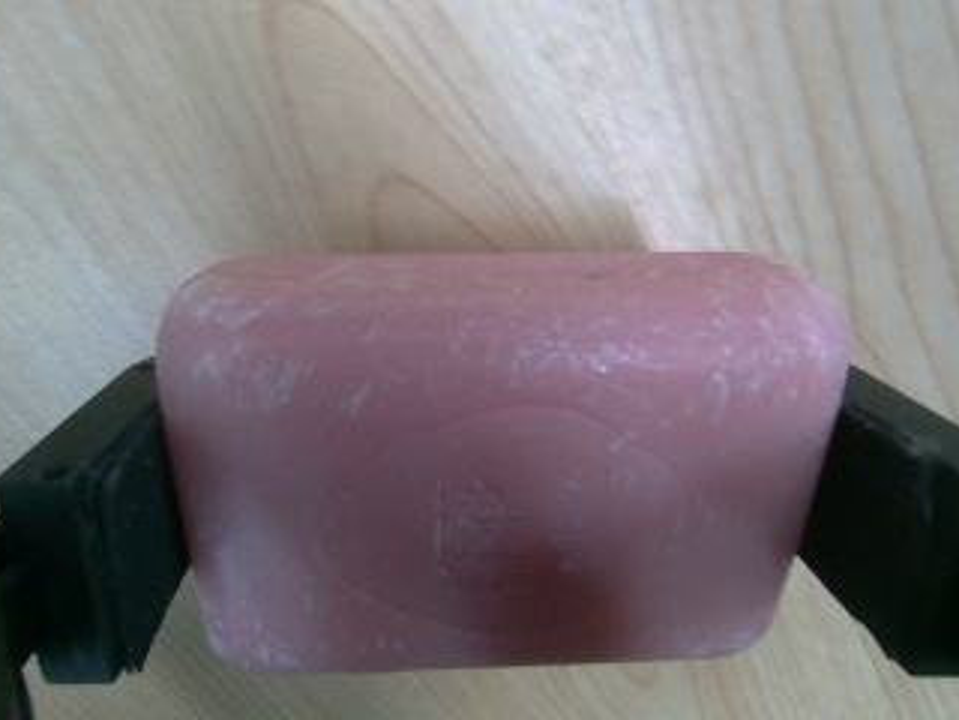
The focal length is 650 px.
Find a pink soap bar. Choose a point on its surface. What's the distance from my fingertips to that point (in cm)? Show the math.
Where the fingertips would meet: pixel (500, 397), depth ≈ 11.2 cm
Pink soap bar: pixel (498, 442), depth ≈ 6.6 cm
Forward = object depth - fingertip depth = 6.6 - 11.2 = -4.6 cm
Right of the fingertips ≈ -0.4 cm
Down from the fingertips ≈ 0.2 cm
Straight-line distance = √(forward² + right² + down²) = √((-4.6)² + (-0.4)² + 0.2²) = 4.6 cm
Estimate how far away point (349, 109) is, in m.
0.100
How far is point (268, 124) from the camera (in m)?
0.100
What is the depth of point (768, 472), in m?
0.069
